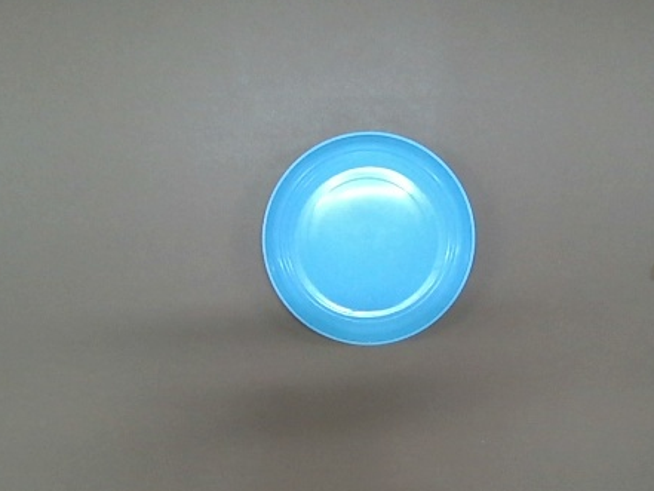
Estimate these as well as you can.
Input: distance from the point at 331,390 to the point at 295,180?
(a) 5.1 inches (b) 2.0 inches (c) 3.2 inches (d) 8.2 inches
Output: (d)
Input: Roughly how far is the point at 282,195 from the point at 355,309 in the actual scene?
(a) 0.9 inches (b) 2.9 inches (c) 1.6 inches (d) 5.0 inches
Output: (d)
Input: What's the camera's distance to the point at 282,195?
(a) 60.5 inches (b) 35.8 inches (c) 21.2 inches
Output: (c)
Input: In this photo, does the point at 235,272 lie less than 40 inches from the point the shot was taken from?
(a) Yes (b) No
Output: (a)
